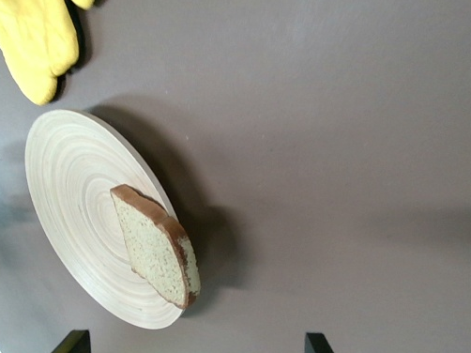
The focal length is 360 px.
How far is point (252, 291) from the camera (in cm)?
39.3
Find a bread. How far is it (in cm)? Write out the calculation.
Pixel: (159, 244)
Edges: (145, 197), (175, 304)
Apparent size = √((175 - 145)² + (304 - 197)²) = 111 px
Actual size ≈ 11.5 cm
Distance = focal length · actual size / apparent size = 360 · 11.5 / 111 = 37.3 cm
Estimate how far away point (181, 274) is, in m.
0.331
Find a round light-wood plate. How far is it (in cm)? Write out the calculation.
Pixel: (77, 159)
Edges: (50, 111), (166, 326)
Apparent size = √((166 - 50)² + (326 - 111)²) = 244 px
Actual size ≈ 28.6 cm
Distance = focal length · actual size / apparent size = 360 · 28.6 / 244 = 42.2 cm
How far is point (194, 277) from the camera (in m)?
0.340
